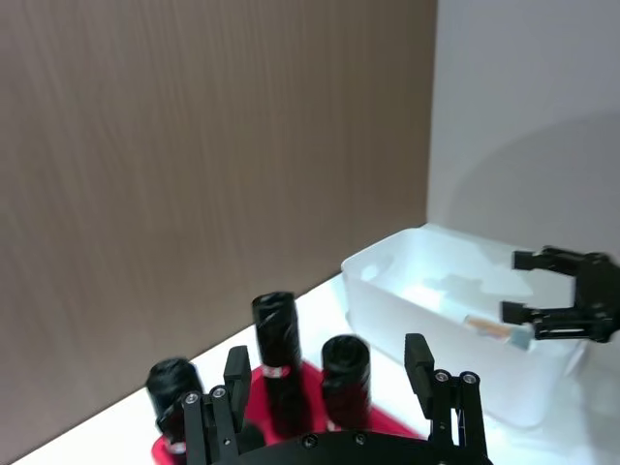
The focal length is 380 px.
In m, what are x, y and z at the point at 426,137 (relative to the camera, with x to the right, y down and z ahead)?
(0.254, -0.199, 0.843)

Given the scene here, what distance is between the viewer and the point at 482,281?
590mm

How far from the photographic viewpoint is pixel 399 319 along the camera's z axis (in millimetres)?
485

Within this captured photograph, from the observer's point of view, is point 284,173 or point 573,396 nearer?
point 573,396

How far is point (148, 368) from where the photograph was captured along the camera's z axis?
1.668 ft

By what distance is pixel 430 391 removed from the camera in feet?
0.498

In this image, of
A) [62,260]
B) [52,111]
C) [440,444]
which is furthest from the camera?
[62,260]

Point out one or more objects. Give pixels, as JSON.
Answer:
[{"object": "tan label", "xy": [489, 326]}, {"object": "white box", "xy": [387, 281]}]

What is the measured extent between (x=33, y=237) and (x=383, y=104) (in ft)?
1.913

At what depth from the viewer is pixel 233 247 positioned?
1.841 feet

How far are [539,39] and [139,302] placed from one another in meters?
0.753

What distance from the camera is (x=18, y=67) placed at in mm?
342

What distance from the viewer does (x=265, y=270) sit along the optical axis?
2.030ft

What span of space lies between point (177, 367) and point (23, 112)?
0.276 m

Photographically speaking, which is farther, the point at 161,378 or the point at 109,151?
the point at 109,151

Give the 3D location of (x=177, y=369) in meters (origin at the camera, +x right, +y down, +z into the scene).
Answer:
(-0.108, 0.116, 0.307)

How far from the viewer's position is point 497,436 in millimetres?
408

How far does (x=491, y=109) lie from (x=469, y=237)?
27.8 centimetres
